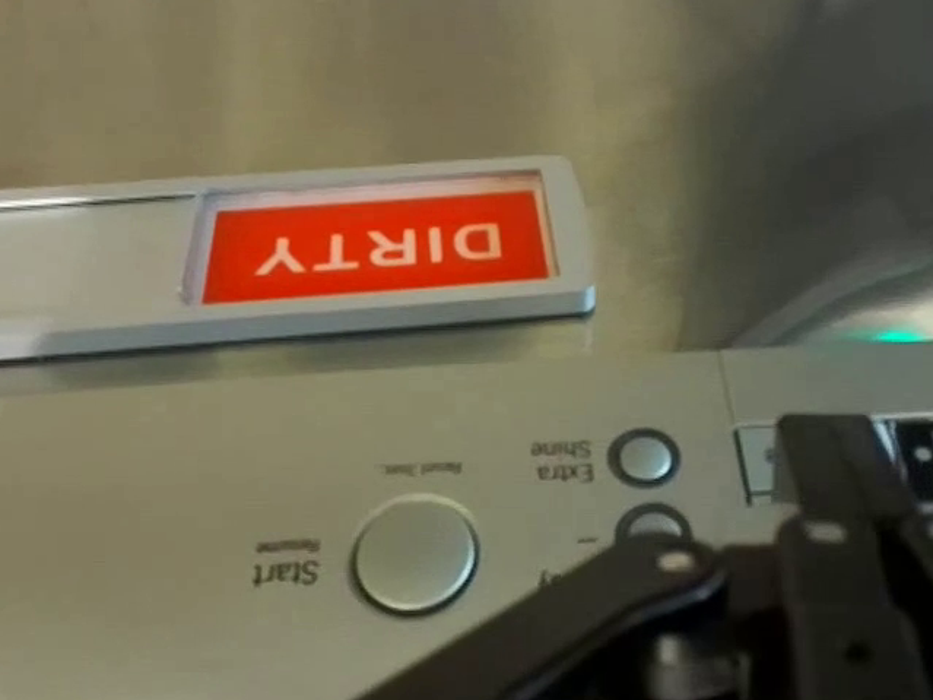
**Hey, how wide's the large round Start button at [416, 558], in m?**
Approx. 0.021 m

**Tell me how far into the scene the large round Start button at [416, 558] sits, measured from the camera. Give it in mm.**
Approx. 179 mm

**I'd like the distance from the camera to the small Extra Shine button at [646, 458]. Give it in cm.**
Approx. 19.3 cm

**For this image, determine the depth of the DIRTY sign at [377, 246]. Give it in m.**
Approx. 0.237 m

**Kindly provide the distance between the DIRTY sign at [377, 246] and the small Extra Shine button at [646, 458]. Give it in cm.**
Approx. 8.5 cm

